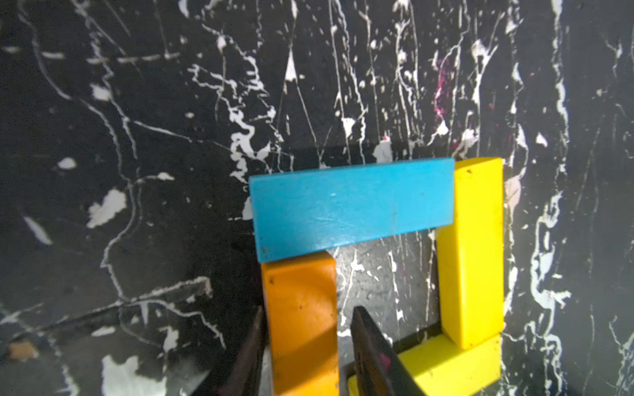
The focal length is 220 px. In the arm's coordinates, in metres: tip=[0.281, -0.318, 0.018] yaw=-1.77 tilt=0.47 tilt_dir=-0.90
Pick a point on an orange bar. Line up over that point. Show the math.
Orange bar: pixel (301, 321)
Where the gripper would land: (310, 318)
Gap right in the image: about -0.008 m
Gap up in the image: about 0.010 m
Image right, in the arm's axes = (cos(yaw), sin(yaw)) = (cos(-1.77), sin(-1.77)) = (-0.198, -0.980)
Image up, in the arm's axes = (-sin(yaw), cos(yaw)) = (0.980, -0.198)
Move = gap right * image right + gap up * image up = -0.008 * (-0.198, -0.980) + 0.010 * (0.980, -0.198) = (0.011, 0.006) m
Goal = tip + move = (0.281, -0.318) + (0.011, 0.006) = (0.292, -0.312) m
Distance to move = sqrt(0.011^2 + 0.006^2) = 0.013 m
Lined up before moving (within 0.02 m)? 0.013 < 0.02, so yes
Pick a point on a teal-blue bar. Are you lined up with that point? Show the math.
Teal-blue bar: pixel (351, 205)
Where the gripper would land: (310, 318)
Gap right in the image: about 0.014 m
Gap up in the image: about 0.047 m
Image right, in the arm's axes = (cos(yaw), sin(yaw)) = (cos(-1.77), sin(-1.77)) = (-0.198, -0.980)
Image up, in the arm's axes = (-sin(yaw), cos(yaw)) = (0.980, -0.198)
Move = gap right * image right + gap up * image up = 0.014 * (-0.198, -0.980) + 0.047 * (0.980, -0.198) = (0.043, -0.023) m
Goal = tip + move = (0.281, -0.318) + (0.043, -0.023) = (0.324, -0.341) m
Distance to move = sqrt(0.043^2 + (-0.023)^2) = 0.049 m
Lined up (within 0.02 m)? 0.049 >= 0.02, so no
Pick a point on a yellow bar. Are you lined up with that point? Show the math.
Yellow bar: pixel (472, 247)
Where the gripper would land: (310, 318)
Gap right in the image: about 0.077 m
Gap up in the image: about 0.025 m
Image right, in the arm's axes = (cos(yaw), sin(yaw)) = (cos(-1.77), sin(-1.77)) = (-0.198, -0.980)
Image up, in the arm's axes = (-sin(yaw), cos(yaw)) = (0.980, -0.198)
Move = gap right * image right + gap up * image up = 0.077 * (-0.198, -0.980) + 0.025 * (0.980, -0.198) = (0.009, -0.080) m
Goal = tip + move = (0.281, -0.318) + (0.009, -0.080) = (0.290, -0.398) m
Distance to move = sqrt(0.009^2 + (-0.080)^2) = 0.081 m
Lined up (within 0.02 m)? 0.081 >= 0.02, so no
